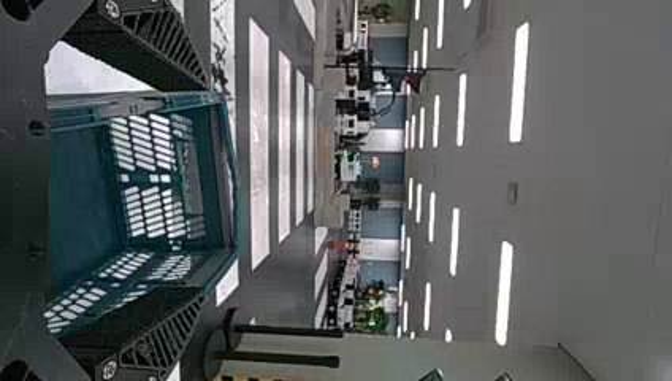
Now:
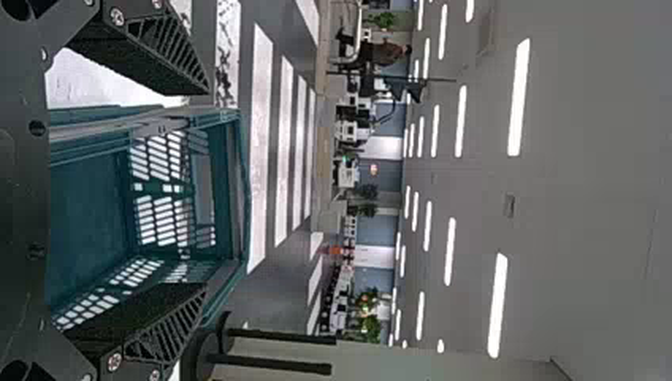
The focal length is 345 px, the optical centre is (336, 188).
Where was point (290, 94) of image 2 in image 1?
[289, 89]
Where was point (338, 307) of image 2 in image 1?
[345, 300]
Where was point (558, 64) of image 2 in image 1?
[558, 47]
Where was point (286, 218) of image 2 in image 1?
[289, 213]
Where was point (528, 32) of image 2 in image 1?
[527, 13]
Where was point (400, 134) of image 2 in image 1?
[400, 126]
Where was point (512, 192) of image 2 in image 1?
[516, 180]
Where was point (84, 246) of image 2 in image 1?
[70, 238]
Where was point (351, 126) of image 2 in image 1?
[351, 119]
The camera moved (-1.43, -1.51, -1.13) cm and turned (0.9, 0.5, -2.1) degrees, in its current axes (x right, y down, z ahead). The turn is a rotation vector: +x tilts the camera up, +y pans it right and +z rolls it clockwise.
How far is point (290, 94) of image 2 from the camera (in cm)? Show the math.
Match in image 1: (289, 89)
Lens distortion: small
Corrected for the turn = (289, 89) rotated by (-0.9, -0.5, 2.1) degrees = (290, 93)
Disparity in y = 93 − 94 = -1 px, too small to triangulate
Estimated depth ≈ 441.4 cm
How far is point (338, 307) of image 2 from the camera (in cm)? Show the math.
Match in image 1: (345, 300)
Lens distortion: small
Corrected for the turn = (345, 300) rotated by (-0.9, -0.5, 2.1) degrees = (338, 306)
Disparity in y = 306 − 307 = -1 px, too small to triangulate
Estimated depth ≈ 958.2 cm
